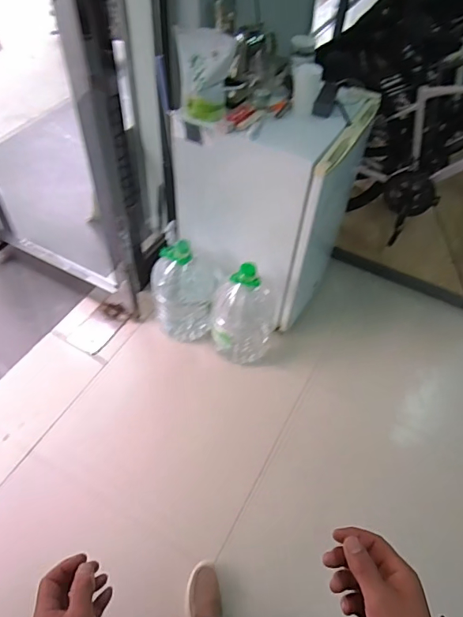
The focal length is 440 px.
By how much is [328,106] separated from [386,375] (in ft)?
3.872

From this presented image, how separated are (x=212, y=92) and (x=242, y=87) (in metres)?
0.136

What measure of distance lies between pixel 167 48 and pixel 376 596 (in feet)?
4.945

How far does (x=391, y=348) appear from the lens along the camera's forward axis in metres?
2.019

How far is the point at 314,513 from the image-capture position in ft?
5.035

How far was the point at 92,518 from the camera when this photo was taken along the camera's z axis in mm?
1413

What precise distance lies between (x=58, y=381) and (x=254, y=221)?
0.963 metres

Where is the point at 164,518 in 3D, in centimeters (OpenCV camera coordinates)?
(-21.8, 68.6, 142.3)

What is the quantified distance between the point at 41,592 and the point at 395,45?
103.41 inches

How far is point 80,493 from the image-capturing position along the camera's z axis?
145.7 centimetres

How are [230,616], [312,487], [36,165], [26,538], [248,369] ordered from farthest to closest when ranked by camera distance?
[36,165] → [248,369] → [312,487] → [26,538] → [230,616]

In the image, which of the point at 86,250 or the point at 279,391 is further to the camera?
the point at 86,250

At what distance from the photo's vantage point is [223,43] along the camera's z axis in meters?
1.181

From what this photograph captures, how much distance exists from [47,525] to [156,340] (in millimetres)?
762

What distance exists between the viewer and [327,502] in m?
1.601

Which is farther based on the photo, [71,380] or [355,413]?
[355,413]

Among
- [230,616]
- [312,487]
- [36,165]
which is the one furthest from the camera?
[36,165]

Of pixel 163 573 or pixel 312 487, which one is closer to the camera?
pixel 163 573

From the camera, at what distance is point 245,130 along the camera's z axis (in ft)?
4.306

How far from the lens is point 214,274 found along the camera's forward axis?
1738 mm

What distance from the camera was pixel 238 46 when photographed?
1291 millimetres

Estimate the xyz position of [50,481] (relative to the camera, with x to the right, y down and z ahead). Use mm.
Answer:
(-610, 586, 1470)

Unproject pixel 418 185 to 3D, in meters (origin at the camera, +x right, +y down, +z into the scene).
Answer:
(0.792, -0.524, 1.894)
